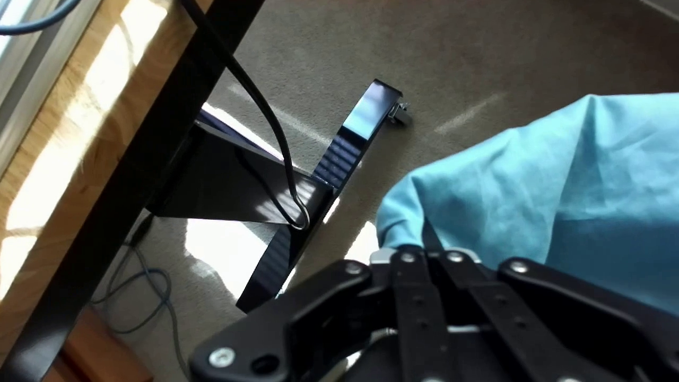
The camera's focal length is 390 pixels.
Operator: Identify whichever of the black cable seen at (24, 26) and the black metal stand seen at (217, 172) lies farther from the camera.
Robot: The black metal stand.
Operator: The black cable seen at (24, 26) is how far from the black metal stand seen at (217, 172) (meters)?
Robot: 0.235 meters.
